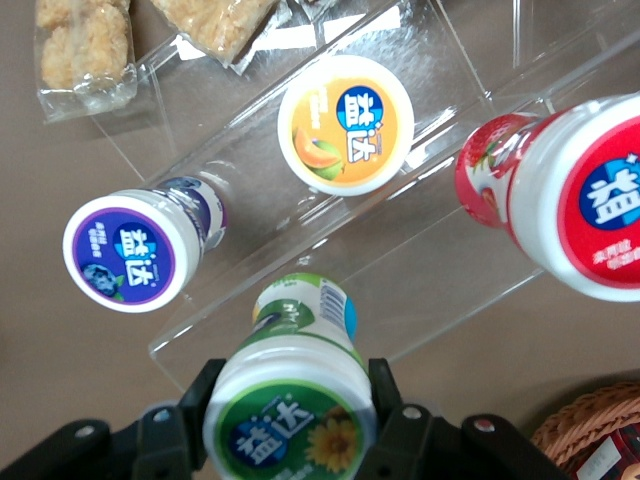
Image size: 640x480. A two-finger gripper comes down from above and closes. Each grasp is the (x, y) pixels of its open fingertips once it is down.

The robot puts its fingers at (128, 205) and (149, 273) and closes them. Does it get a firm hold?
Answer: No

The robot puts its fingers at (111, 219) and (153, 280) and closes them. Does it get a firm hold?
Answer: No

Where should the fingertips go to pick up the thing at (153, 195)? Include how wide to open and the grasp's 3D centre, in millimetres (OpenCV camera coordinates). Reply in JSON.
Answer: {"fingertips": [[109, 172], [199, 297]], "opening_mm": 77, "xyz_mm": [-86, -2, 196]}

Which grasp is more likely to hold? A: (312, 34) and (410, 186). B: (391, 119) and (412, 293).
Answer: A

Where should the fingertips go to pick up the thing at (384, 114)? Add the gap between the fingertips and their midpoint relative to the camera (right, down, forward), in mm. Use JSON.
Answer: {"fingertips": [[325, 41], [358, 207]], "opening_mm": 77, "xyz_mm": [9, -52, 180]}

